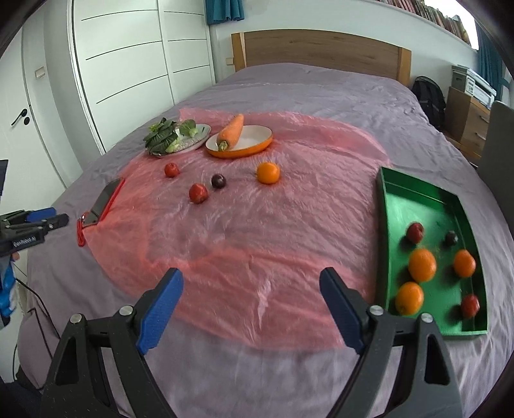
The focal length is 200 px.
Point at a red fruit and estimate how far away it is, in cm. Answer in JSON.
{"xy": [199, 195], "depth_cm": 32.5}
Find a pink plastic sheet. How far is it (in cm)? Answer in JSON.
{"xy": [250, 251], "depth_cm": 24.3}
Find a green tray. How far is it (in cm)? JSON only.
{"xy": [407, 199], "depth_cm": 29.2}
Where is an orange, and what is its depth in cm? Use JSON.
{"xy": [409, 299], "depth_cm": 15.0}
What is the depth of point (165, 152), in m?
0.475
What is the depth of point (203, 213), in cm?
30.8
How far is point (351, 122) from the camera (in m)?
0.562
